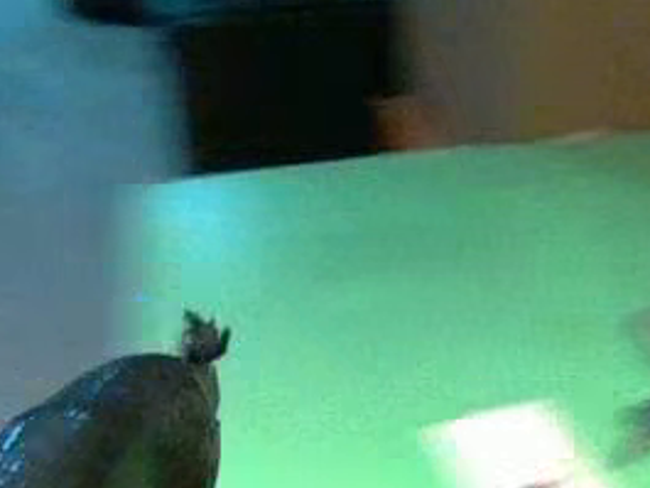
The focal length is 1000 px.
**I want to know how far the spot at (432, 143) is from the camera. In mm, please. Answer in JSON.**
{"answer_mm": 1061}

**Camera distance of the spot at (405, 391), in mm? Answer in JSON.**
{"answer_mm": 520}

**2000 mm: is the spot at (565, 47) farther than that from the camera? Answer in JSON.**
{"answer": false}

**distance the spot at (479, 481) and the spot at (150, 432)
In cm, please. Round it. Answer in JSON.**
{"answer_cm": 39}

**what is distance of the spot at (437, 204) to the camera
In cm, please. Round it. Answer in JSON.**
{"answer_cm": 76}

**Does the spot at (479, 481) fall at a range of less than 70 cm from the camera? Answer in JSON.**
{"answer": true}

